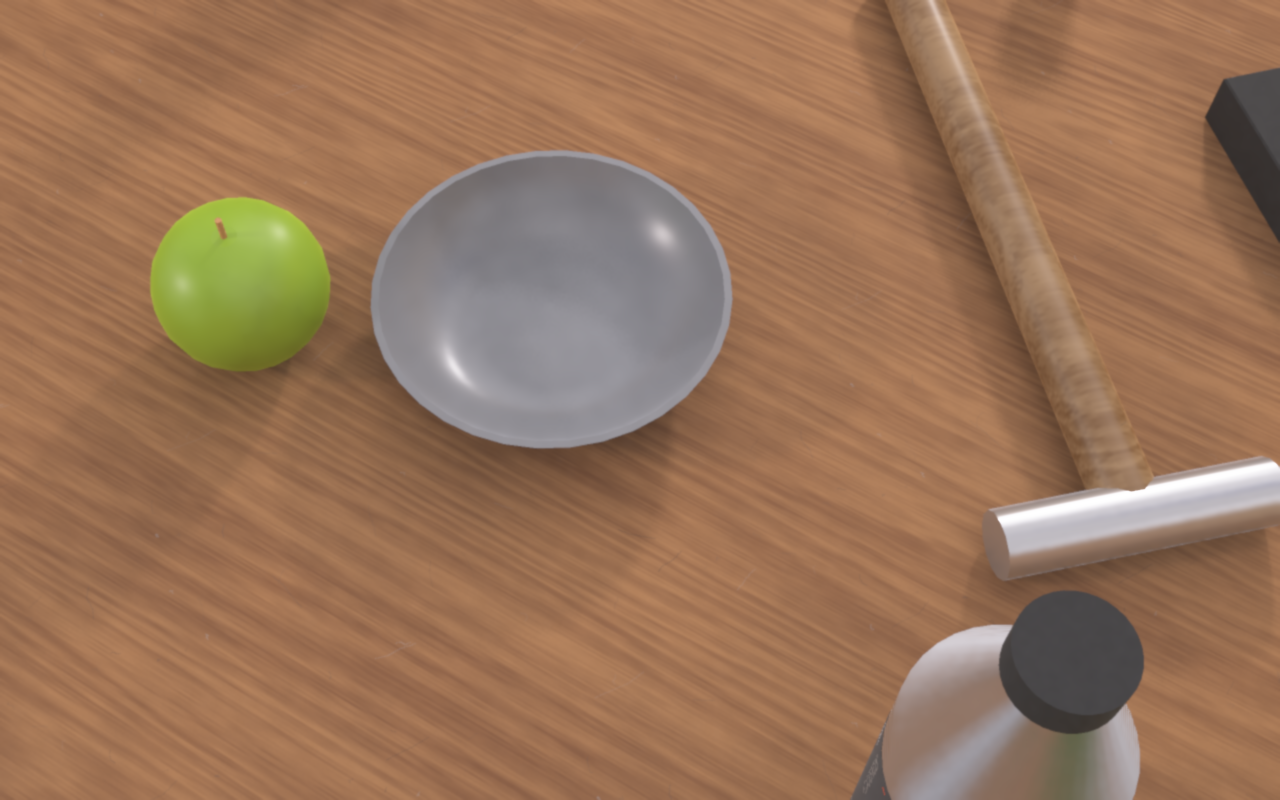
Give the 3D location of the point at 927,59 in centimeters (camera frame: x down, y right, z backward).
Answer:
(-15.2, 12.8, -68.7)

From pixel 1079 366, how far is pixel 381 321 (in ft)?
0.895

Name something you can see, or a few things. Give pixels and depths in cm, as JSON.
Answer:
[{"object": "bowl", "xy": [551, 299], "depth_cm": 63.9}]

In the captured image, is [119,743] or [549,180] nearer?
[119,743]

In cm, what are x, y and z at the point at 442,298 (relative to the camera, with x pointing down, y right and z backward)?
(-4.2, -8.1, -63.3)

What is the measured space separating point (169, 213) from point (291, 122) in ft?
0.228

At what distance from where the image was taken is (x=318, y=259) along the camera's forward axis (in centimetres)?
59.9

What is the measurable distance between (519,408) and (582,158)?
0.112 m

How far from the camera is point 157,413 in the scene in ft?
2.012

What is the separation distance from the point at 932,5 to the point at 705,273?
18.1cm

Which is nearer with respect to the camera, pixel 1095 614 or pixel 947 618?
pixel 1095 614

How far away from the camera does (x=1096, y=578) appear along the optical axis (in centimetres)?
58.2

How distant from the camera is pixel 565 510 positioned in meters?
0.594

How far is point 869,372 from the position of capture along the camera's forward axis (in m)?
0.627

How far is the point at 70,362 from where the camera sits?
0.625 meters

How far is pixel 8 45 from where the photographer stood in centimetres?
71.2

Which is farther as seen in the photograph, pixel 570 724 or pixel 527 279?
pixel 527 279

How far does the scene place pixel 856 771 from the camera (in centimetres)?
54.3
